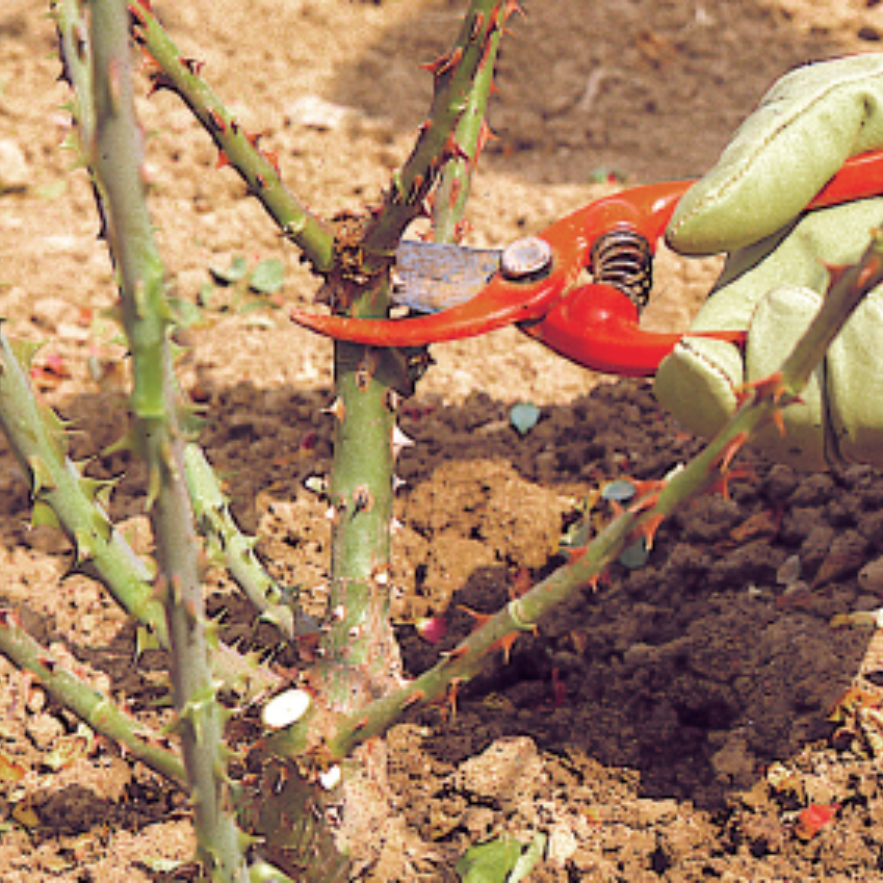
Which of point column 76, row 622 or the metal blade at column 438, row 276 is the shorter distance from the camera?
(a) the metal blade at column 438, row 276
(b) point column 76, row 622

a

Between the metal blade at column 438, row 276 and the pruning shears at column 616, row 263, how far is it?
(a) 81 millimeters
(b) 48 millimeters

b

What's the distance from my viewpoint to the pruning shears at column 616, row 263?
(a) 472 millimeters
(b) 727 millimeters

a

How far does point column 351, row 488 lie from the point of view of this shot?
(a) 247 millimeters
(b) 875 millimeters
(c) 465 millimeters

c

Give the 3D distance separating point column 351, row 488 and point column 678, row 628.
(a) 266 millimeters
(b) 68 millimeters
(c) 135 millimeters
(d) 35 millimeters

c

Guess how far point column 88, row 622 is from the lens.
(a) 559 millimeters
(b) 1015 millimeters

a

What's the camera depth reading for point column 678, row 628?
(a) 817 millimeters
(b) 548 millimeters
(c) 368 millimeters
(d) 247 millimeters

b

